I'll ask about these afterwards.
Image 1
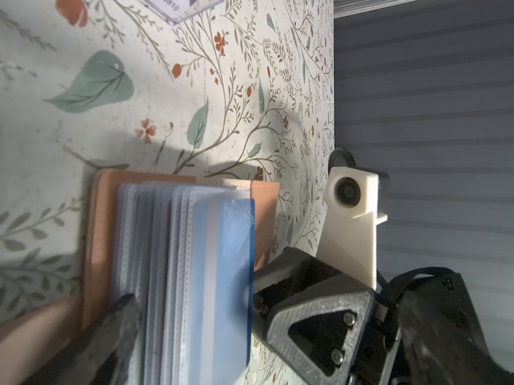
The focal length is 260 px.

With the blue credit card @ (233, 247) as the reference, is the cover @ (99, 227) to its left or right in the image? Left.
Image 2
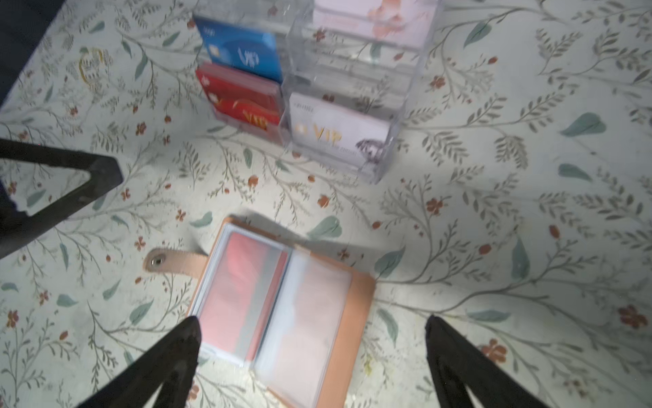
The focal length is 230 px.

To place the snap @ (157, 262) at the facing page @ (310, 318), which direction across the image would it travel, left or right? Right.
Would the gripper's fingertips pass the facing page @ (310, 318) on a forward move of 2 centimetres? No.
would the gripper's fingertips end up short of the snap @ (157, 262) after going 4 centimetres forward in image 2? Yes.
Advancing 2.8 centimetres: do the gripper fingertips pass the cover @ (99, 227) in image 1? Yes.
